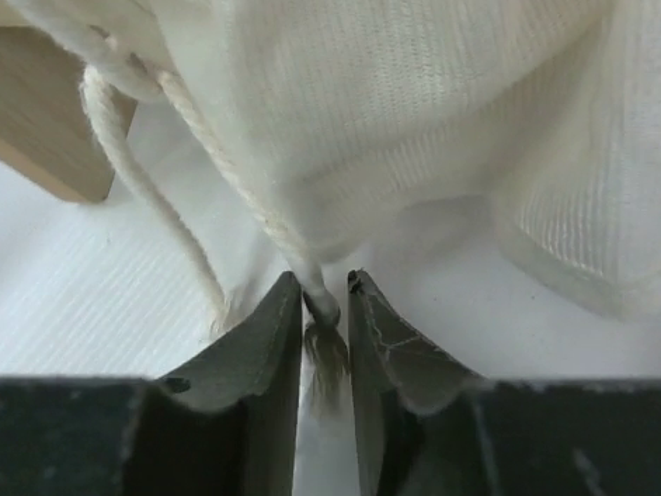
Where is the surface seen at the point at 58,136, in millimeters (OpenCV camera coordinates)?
(-82, -33, 162)

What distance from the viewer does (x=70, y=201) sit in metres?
0.18

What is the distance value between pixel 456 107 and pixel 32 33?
127 mm

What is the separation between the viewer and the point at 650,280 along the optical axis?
0.09m

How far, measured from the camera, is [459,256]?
0.16 m

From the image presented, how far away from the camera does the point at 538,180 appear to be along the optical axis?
89 mm

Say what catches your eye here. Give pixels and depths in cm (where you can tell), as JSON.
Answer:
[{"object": "cord", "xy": [267, 214]}, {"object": "bed", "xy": [2, 90], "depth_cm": 14.0}]

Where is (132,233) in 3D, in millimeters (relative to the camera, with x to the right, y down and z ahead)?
(-65, -5, 181)

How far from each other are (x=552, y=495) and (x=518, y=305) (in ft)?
0.41

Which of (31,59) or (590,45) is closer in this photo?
(590,45)

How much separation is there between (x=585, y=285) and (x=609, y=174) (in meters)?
0.03

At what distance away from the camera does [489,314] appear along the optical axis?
0.500ft

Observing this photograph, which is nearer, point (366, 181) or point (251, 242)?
point (366, 181)

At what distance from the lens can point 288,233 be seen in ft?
0.37

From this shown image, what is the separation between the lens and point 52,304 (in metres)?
0.18

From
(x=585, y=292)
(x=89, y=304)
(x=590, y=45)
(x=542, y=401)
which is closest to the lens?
(x=542, y=401)

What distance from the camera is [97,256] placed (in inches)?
7.11

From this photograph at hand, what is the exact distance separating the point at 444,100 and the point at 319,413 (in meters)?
0.10
